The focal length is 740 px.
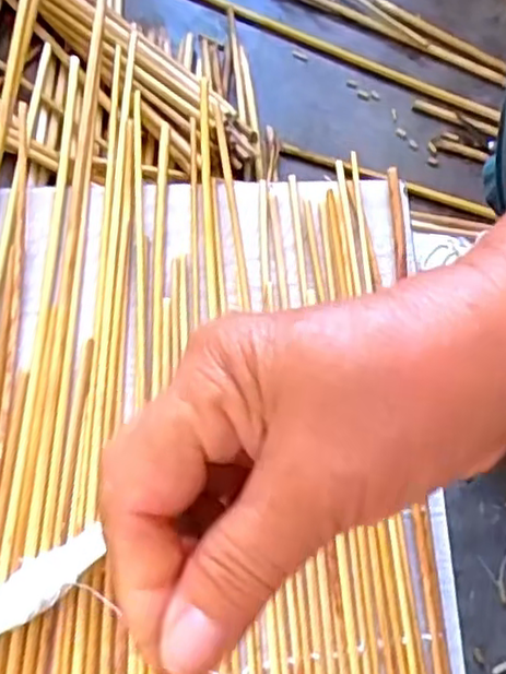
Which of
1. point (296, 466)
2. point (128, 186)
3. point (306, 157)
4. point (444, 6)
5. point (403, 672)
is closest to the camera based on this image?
point (296, 466)

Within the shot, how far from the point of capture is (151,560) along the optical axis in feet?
0.59

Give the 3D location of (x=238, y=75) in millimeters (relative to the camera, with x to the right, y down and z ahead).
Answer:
(-16, -306, 849)

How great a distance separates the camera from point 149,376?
391 mm

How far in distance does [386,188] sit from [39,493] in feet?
0.83

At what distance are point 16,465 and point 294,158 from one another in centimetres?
52.7

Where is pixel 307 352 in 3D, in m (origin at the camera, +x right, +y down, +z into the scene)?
(0.013, 0.003, 0.171)

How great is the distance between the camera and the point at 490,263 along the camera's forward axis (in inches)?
7.27

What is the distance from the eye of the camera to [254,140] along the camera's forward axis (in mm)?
792

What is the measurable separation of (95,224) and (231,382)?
10.82 inches

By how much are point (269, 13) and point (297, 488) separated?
848mm

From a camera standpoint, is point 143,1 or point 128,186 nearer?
point 128,186

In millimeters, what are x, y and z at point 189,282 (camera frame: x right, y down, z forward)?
(-34, -30, 405)

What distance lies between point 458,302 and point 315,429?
46 mm

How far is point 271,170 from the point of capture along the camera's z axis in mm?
795

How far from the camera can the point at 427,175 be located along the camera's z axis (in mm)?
808

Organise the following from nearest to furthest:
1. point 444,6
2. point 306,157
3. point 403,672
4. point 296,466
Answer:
point 296,466
point 403,672
point 306,157
point 444,6

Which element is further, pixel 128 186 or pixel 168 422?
pixel 128 186

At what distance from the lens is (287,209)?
42.3 cm

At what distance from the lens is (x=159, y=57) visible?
76.9cm

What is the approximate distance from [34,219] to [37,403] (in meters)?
0.11

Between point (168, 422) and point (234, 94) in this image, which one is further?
point (234, 94)

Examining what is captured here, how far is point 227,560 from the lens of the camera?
17.5cm
